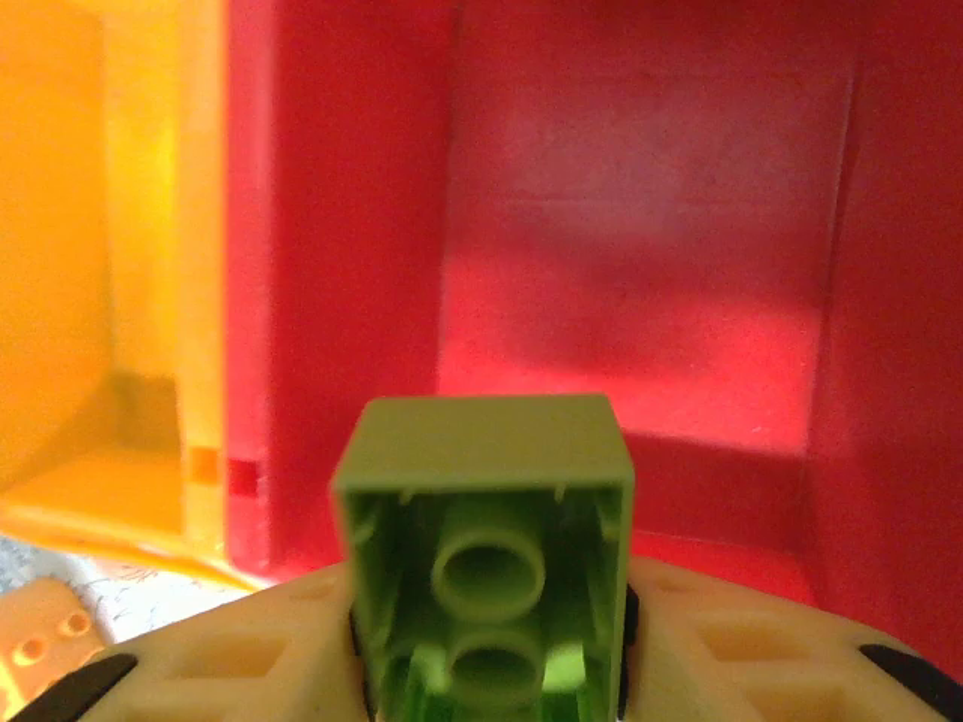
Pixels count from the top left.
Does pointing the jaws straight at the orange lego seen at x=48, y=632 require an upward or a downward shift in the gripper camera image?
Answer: Down.
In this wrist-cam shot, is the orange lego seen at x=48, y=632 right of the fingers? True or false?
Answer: False.
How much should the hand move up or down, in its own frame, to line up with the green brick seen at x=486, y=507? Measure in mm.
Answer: Up by 26mm.
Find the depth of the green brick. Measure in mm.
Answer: 70mm.
